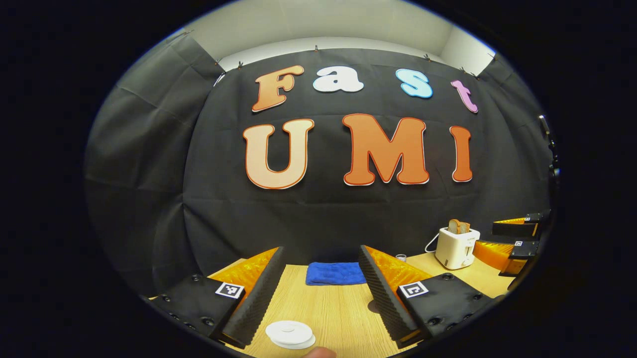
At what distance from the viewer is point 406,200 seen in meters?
0.553

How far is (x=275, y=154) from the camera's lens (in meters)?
0.645

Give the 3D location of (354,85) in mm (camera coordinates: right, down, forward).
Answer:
(165, -508, 599)

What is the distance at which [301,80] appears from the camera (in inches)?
25.30

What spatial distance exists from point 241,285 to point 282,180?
576mm

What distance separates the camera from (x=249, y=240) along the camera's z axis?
632mm

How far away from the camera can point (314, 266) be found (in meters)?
0.574

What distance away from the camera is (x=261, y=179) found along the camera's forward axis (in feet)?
2.112

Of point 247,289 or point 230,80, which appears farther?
point 230,80

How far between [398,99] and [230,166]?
2.764ft

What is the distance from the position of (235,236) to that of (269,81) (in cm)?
91.0

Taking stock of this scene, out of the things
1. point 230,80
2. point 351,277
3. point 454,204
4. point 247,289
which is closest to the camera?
point 247,289

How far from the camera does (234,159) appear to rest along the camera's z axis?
0.652m

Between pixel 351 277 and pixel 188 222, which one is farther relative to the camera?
pixel 188 222

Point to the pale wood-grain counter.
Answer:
(333, 308)

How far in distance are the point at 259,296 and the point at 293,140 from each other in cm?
62.7

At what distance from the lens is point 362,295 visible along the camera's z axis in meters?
0.362

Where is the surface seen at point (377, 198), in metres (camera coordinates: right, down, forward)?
(0.224, 0.069, 0.578)
